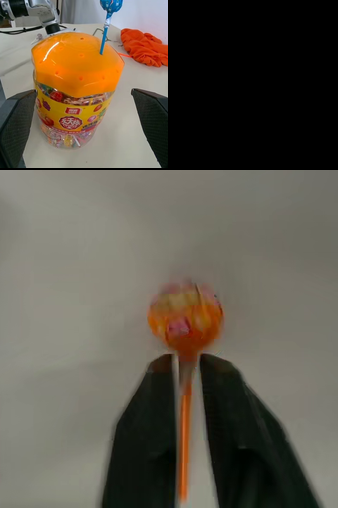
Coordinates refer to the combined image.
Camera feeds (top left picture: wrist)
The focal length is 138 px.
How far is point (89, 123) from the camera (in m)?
0.22
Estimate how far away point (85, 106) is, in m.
0.18
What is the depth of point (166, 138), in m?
0.07
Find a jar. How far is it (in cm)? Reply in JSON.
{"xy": [74, 95], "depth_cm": 16.7}
